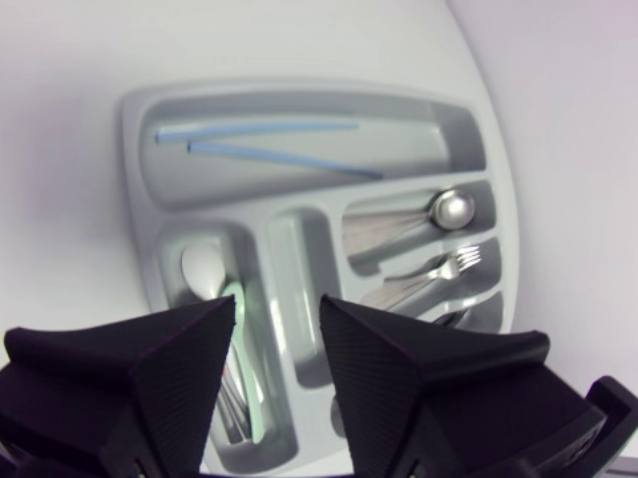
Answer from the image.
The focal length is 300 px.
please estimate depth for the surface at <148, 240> 14.5 centimetres.
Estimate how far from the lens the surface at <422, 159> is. 31.8 centimetres.
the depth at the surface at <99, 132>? 15.4 centimetres.
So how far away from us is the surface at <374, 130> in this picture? 28.1 centimetres.
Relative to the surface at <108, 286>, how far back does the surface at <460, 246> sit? 13.1 centimetres.
